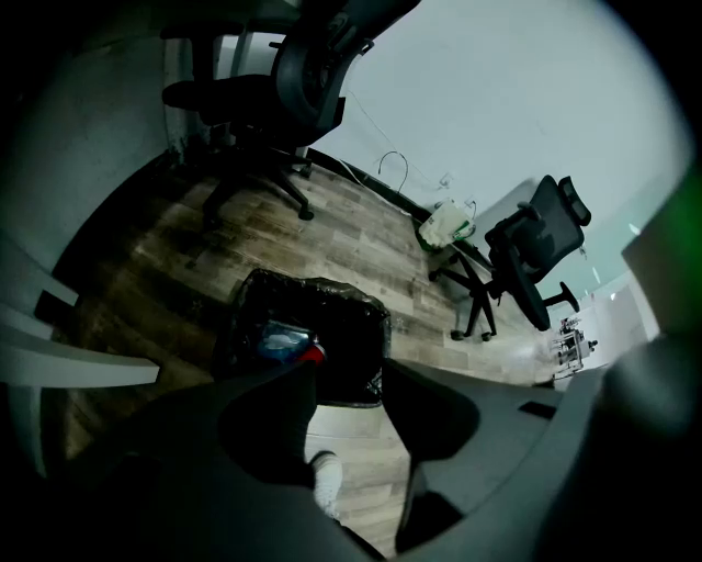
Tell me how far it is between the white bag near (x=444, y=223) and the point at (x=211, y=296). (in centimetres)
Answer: About 116.9 centimetres.
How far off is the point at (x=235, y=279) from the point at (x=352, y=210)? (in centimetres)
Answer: About 68.0 centimetres.
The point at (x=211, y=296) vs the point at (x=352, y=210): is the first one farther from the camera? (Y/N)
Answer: N.
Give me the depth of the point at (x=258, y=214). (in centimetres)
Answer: About 61.9 centimetres.
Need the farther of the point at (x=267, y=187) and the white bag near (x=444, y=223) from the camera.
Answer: The white bag near (x=444, y=223).
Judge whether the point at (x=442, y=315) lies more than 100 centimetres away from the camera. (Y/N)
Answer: N.
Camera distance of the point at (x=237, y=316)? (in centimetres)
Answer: About 20.9 centimetres.
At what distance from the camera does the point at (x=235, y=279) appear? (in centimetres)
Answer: About 48.5 centimetres.
